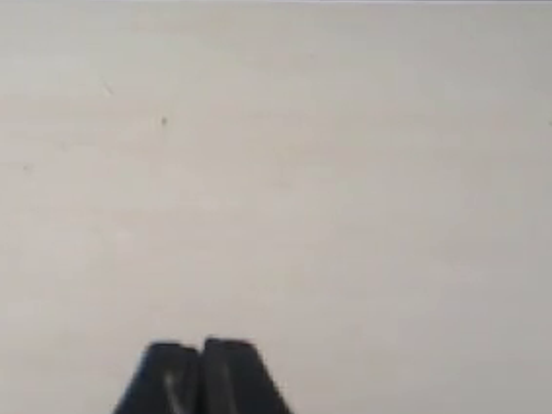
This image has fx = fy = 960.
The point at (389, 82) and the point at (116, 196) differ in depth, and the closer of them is the point at (116, 196).
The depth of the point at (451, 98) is 0.510m.
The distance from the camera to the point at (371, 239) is 0.411m.
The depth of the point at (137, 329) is 0.364m.
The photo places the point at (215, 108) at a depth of 0.496m.
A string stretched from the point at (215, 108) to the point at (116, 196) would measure 0.089m.
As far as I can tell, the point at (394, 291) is 0.384m from the camera.
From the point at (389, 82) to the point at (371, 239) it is 0.140m.
